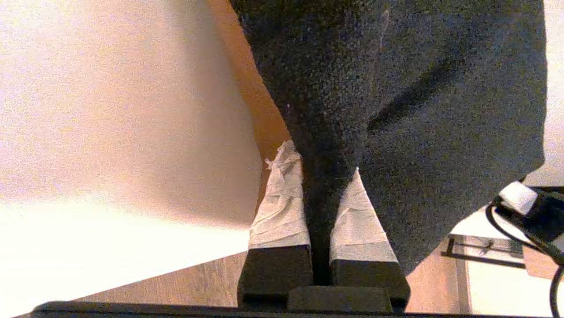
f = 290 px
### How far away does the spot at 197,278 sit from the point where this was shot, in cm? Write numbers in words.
sixty-eight centimetres

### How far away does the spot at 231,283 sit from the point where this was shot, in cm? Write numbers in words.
seventy-five centimetres

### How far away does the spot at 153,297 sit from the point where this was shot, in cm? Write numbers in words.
sixty-one centimetres

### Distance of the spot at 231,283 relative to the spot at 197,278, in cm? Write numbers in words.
eleven centimetres

